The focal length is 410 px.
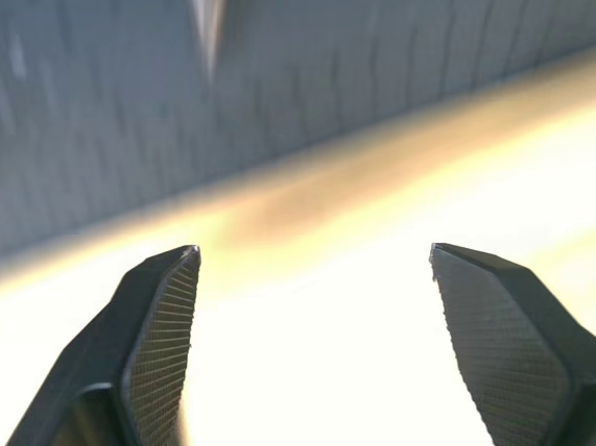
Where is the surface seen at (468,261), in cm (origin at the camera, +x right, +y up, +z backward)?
(3.6, -0.8, -8.8)

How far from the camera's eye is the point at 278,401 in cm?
20.9

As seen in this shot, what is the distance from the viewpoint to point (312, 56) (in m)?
0.221

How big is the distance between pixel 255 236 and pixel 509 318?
20.1 centimetres

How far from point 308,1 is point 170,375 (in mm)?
184

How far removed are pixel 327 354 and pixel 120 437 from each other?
0.547 feet

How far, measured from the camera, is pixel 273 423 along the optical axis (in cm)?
20.4

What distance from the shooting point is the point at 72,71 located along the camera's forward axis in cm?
18.8

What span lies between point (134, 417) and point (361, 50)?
216 millimetres

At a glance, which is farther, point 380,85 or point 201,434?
point 380,85

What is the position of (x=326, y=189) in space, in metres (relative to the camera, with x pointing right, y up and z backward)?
(0.018, 0.022, -0.272)

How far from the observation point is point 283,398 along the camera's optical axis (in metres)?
0.209

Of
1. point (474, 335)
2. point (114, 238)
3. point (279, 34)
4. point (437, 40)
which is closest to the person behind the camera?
point (474, 335)

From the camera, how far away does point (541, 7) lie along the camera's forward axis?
24.0cm

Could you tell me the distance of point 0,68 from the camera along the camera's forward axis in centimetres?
17.7

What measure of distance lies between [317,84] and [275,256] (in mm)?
105

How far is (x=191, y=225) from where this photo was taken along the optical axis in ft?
0.904

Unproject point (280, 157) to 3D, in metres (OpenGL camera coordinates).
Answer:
(-0.012, 0.043, -0.273)

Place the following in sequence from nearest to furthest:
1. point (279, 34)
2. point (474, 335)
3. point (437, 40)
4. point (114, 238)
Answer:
point (474, 335)
point (279, 34)
point (437, 40)
point (114, 238)

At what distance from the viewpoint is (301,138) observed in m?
0.265

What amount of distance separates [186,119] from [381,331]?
15.8cm

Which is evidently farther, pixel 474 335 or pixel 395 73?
pixel 395 73

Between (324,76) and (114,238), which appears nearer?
(324,76)
